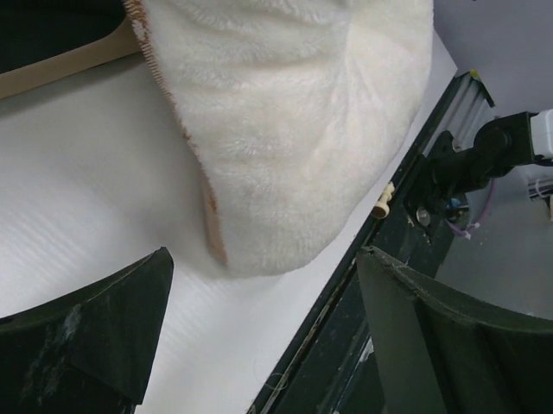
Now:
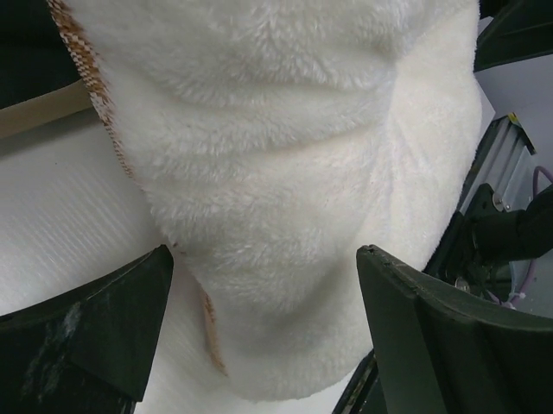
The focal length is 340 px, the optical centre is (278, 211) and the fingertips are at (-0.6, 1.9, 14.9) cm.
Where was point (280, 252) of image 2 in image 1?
[265, 145]
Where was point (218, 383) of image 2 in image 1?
[218, 274]
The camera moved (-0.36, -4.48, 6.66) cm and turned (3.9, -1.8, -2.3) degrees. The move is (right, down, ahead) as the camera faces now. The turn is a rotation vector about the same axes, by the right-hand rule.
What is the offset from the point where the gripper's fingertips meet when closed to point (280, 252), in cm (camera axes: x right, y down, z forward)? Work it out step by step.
In image 1: (265, 145)
Lens distortion: small
Without the rotation = (265, 145) rotated by (-3.9, 1.8, 2.3) degrees = (278, 169)
Parallax in y = 169 - 252 = -83 px
Pixels from centre = 169 - 211 = -42 px
Depth = (focal length * move down - pixels from centre * move ahead) / parallax = (340 * (-4.48) - (-42) * 6.66) / (-83) = (-1523.2 - (-279.72)) / (-83) = -1243.48 / (-83) = 15.0 cm
Right of the camera = (x - centre x) * depth / focal length = (280 - 278) * 15.0 / 340 = 0.1 cm
Down from the camera = (y - centre y) * depth / focal length = (252 - 211) * 15.0 / 340 = 1.8 cm
From the fingertips = (right, down, depth) - fingertips = (0.1, 1.8, 15.0) - (-0.6, 1.9, 14.9) = (0.7, -0.1, 0.1) cm
Between the fingers? yes
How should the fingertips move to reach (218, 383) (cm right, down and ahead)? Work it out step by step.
In image 1: (218, 274)
Lens distortion: small
Without the rotation = (218, 274) rotated by (-3.9, 1.8, 2.3) degrees = (225, 296)
Parallax in y = 296 - 383 = -87 px
Pixels from centre = 296 - 211 = 85 px
Depth = (focal length * move down - pixels from centre * move ahead) / parallax = (340 * (-4.48) - 85 * 6.66) / (-87) = (-1523.2 - 566.1) / (-87) = -2089.3 / (-87) = 24.0 cm
Right of the camera ≈ -4.3 cm
Down from the camera ≈ 12.3 cm
From the fingertips = (right, down, depth) - fingertips = (-4.3, 12.3, 24.0) - (-0.6, 1.9, 14.9) = (-3.7, 10.4, 9.1) cm
Between the fingers? no
